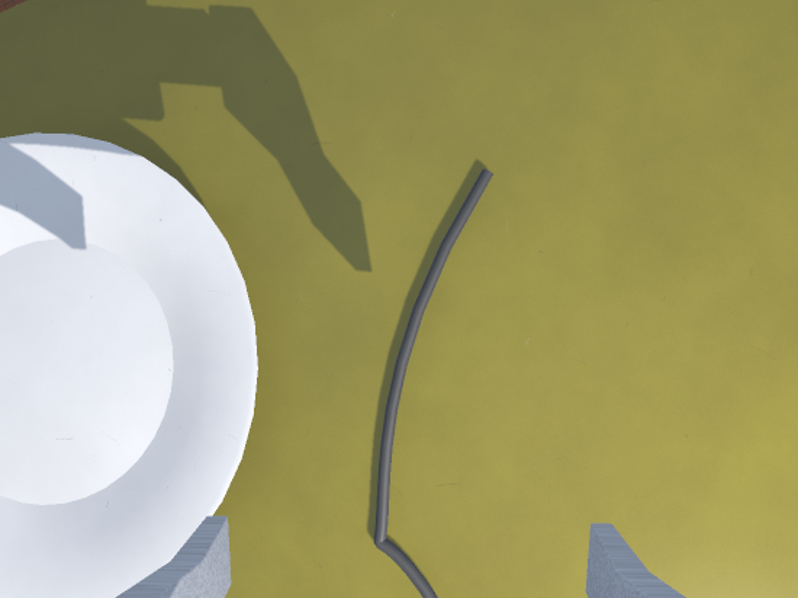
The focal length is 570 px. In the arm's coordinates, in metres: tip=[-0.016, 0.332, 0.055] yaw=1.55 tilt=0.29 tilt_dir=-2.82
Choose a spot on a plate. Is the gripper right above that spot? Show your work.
Plate: pixel (76, 376)
Spot straight below the gripper: (430, 478)
Error right in the picture ≈ -0.168 m
Error up in the picture ≈ 0.042 m
Picture right, in the arm's axes = (cos(yaw), sin(yaw)) = (cos(1.55), sin(1.55)) = (0.021, 1.000)
Picture up, in the arm's axes = (-sin(yaw), cos(yaw)) = (-1.000, 0.021)
Move = error right × picture right + error up × picture up = -0.168 × (0.021, 1.000) + 0.042 × (-1.000, 0.021) = (-0.046, -0.167) m
New position = tip + move = (-0.016, 0.332) + (-0.046, -0.167) = (-0.062, 0.165) m
Length of the move = √((-0.046)² + (-0.167)²) = 0.173 m
Lined up (within 0.02 m)? 0.173 ≥ 0.02, so no
